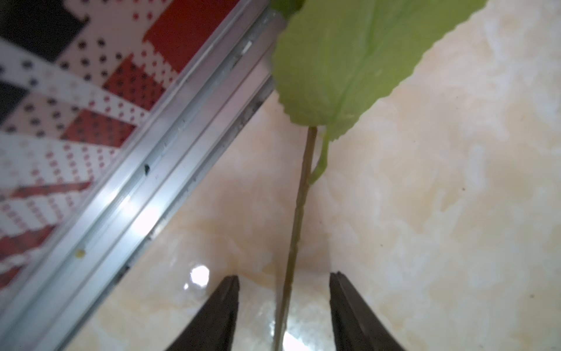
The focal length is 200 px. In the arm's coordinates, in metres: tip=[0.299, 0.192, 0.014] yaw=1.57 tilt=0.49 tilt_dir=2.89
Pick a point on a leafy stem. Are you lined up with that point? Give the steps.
Leafy stem: pixel (285, 288)
Spot straight below the gripper: (282, 277)
Gap right in the picture ≈ 0.002 m
Gap up in the picture ≈ -0.005 m
Picture right, in the arm's axes = (cos(yaw), sin(yaw)) = (cos(1.57), sin(1.57)) = (0.001, 1.000)
Picture up, in the arm's axes = (-sin(yaw), cos(yaw)) = (-1.000, 0.001)
Move = gap right · picture right + gap up · picture up = 0.002 · (0.001, 1.000) + (-0.005) · (-1.000, 0.001) = (0.005, 0.002) m
Goal = tip + move = (0.299, 0.192) + (0.005, 0.002) = (0.304, 0.194) m
Distance to move = √(0.005² + 0.002²) = 0.005 m
Lined up (within 0.02 m)? 0.005 < 0.02, so yes
